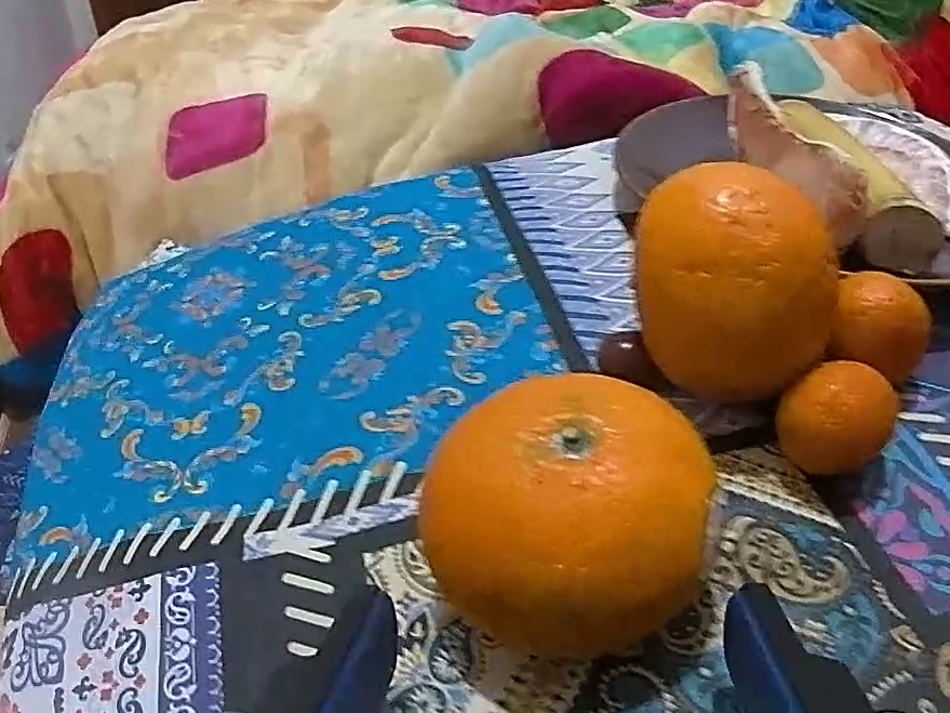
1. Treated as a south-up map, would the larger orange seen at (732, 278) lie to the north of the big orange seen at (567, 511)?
No.
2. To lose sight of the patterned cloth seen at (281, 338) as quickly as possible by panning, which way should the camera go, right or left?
Right.
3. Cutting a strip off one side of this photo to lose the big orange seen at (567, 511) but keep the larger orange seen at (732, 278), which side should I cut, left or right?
Left.
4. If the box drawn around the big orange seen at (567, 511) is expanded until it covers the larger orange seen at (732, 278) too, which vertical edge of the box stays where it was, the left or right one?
Left.
